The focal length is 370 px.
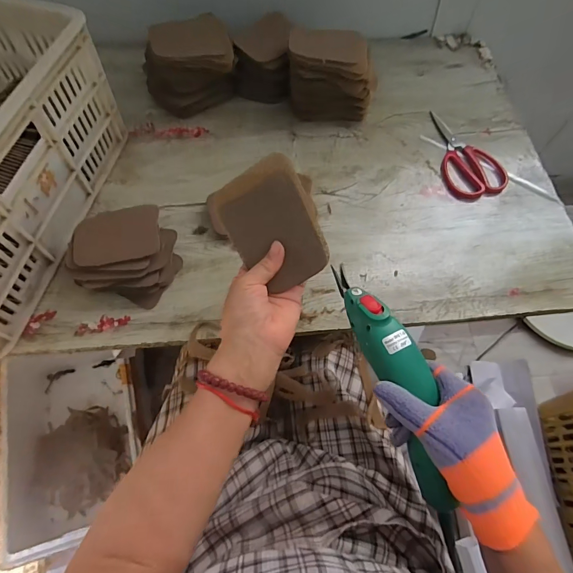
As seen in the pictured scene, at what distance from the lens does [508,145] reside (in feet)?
2.170

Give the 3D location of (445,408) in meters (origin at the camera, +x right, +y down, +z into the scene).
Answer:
(0.132, 0.101, 0.310)

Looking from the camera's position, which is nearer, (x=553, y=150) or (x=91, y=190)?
(x=91, y=190)

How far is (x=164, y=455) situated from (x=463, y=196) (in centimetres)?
56.9

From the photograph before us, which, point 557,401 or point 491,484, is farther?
point 557,401

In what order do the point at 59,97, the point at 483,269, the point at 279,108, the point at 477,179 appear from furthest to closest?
the point at 279,108, the point at 477,179, the point at 483,269, the point at 59,97

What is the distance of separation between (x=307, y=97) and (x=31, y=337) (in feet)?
1.797

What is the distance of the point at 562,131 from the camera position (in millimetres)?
1143

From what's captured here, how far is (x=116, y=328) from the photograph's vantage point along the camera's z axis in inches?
19.26

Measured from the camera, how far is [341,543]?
31.6 cm

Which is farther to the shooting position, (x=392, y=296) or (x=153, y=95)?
(x=153, y=95)

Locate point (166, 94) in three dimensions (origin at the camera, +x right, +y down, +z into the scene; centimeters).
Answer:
(-20.0, -32.0, 62.3)

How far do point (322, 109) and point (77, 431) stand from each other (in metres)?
0.868

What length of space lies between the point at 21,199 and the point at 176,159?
9.78 inches

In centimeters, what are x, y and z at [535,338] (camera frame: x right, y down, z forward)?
(74.4, 15.5, 111.7)

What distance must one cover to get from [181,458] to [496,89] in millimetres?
839

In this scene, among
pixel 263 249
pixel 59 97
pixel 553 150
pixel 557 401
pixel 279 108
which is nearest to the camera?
pixel 263 249

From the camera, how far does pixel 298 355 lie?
0.521 meters

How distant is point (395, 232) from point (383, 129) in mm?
222

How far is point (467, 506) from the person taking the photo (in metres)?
0.296

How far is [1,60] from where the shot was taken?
1.850 feet

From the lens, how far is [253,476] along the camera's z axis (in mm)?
459

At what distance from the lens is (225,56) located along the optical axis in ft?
1.974
